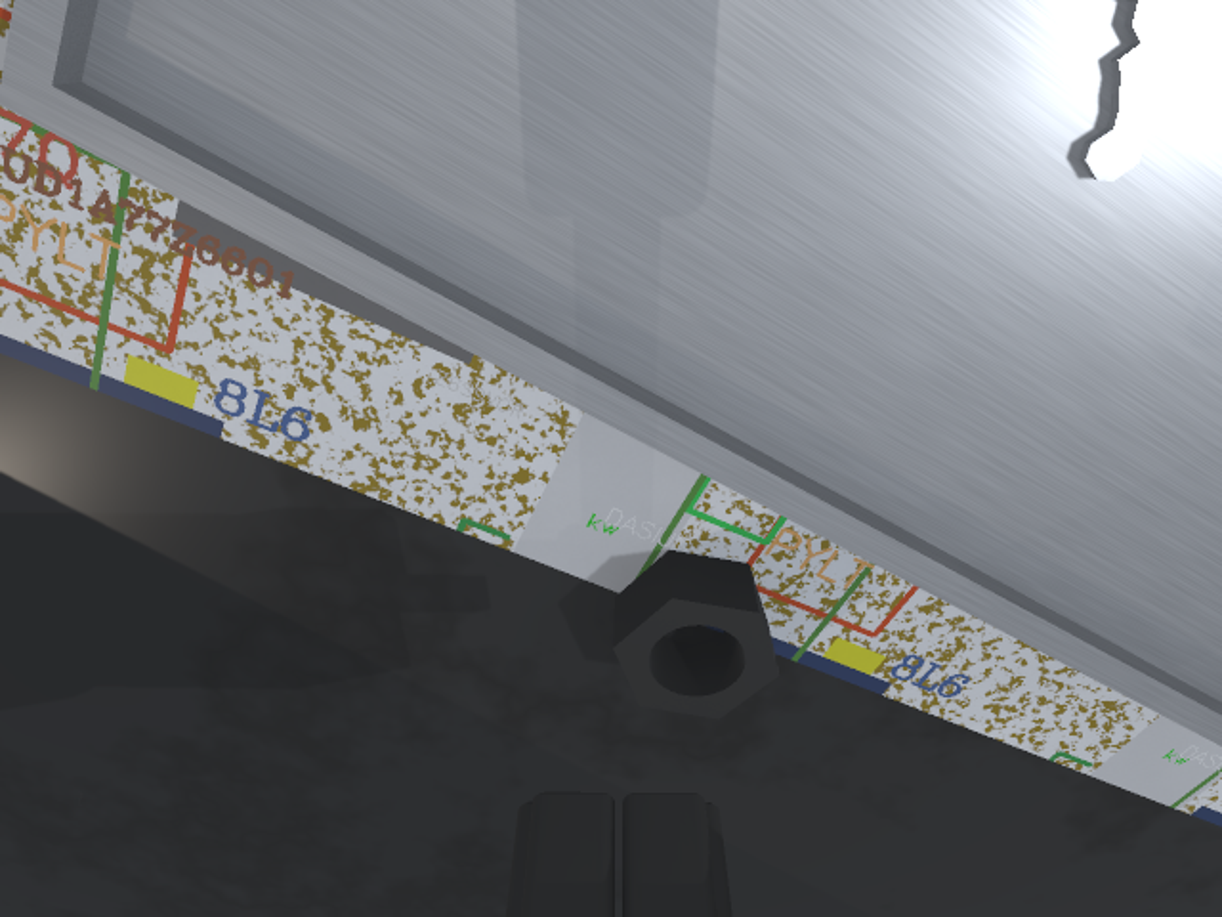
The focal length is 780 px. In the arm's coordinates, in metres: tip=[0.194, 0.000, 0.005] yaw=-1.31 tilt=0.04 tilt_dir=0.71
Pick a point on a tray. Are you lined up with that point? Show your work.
Tray: at (757, 256)
Where the gripper would land: (624, 523)
Error right in the picture ~ 0.024 m
Error up in the picture ~ 0.060 m
Picture right, in the arm's axes = (cos(yaw), sin(yaw)) = (cos(-1.31), sin(-1.31)) = (0.258, -0.966)
Picture up, in the arm's axes = (-sin(yaw), cos(yaw)) = (0.966, 0.258)
Move = error right * picture right + error up * picture up = 0.024 * (0.258, -0.966) + 0.060 * (0.966, 0.258) = (0.064, -0.008) m
Target = tip + move = (0.194, 0.000) + (0.064, -0.008) = (0.258, -0.008) m
Distance to move = sqrt(0.064**2 + (-0.008)**2) = 0.064 m
Lined up (within 0.02 m)? 0.064 >= 0.02, so no
